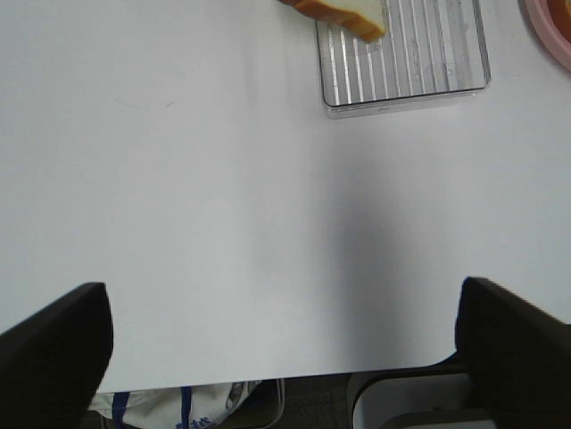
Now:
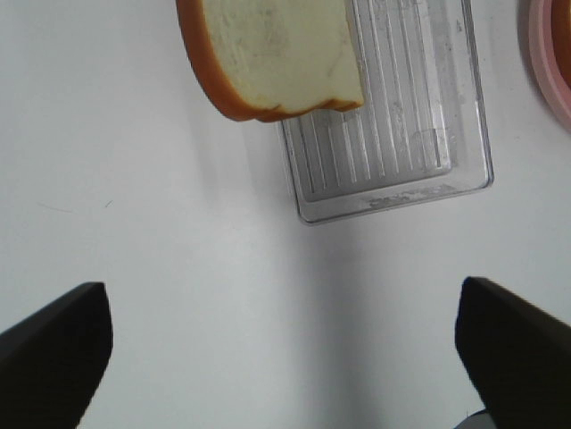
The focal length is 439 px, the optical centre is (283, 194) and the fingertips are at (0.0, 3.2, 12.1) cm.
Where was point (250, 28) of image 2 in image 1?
out of view
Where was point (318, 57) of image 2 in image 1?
out of view
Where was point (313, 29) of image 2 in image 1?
out of view
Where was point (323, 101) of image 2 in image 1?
[351, 12]
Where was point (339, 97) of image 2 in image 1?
[364, 15]
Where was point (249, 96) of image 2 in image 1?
out of view
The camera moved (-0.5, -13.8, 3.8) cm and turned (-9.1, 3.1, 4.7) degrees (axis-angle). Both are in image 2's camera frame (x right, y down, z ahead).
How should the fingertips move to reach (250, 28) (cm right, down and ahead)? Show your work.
Same point in image 1: out of view, so can't triangulate
Depth by eye ~ 23.7 cm
Right of the camera = (x - centre x) * depth / focal length = (250 - 283) * 23.7 / 439 = -1.8 cm
Down from the camera = (y - centre y) * depth / focal length = (28 - 194) * 23.7 / 439 = -9.0 cm
Offset = (right, down, depth) - fingertips = (-1.8, -9.0, 23.7) - (0.0, 3.2, 12.1) = (-1.8, -12.2, 11.6) cm
Between the fingers? no
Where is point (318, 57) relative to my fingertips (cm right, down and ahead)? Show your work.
Same point in image 1: out of view, so can't triangulate
Depth by eye ~ 27.7 cm
Right of the camera = (x - centre x) * depth / focal length = (318 - 283) * 27.7 / 439 = 2.2 cm
Down from the camera = (y - centre y) * depth / focal length = (57 - 194) * 27.7 / 439 = -8.6 cm
Offset = (right, down, depth) - fingertips = (2.2, -8.6, 27.7) - (0.0, 3.2, 12.1) = (2.2, -11.8, 15.6) cm
Between the fingers? no
